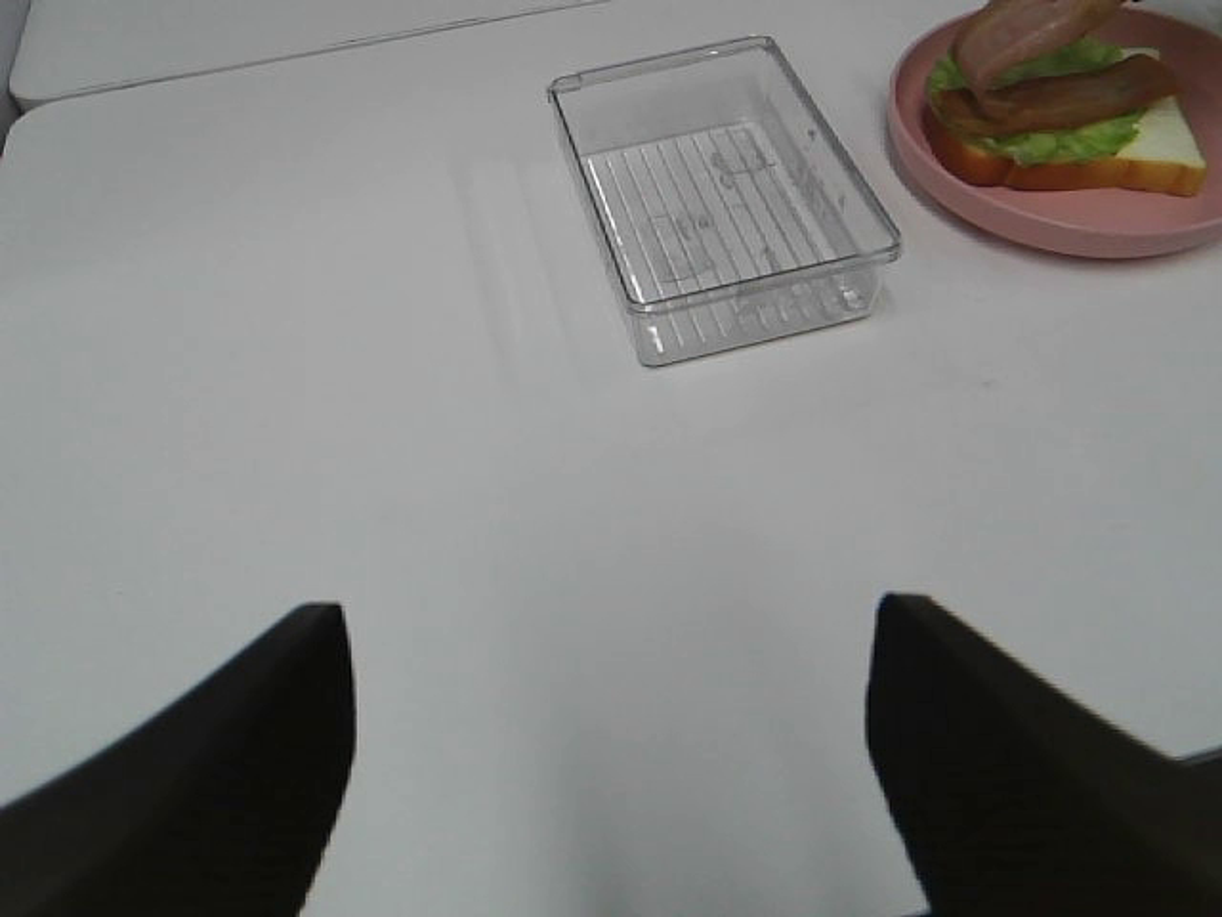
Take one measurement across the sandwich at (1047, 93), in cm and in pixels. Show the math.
True size: about 13.4 cm
Opposite edges: (927, 89), (1177, 99)
Size in pixels = sqrt((1177 - 927)^2 + (99 - 89)^2) = 250 px
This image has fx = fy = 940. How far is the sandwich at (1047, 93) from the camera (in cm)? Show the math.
Depth = focal length * true size / size in pixels = 940 * 13.4 / 250 = 50.4 cm
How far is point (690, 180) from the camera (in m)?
0.549
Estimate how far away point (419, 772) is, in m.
0.351
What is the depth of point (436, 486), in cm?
42.9
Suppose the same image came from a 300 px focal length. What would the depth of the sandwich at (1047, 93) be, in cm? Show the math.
Depth = focal length * true size / size in pixels = 300 * 13.4 / 250 = 16.1 cm
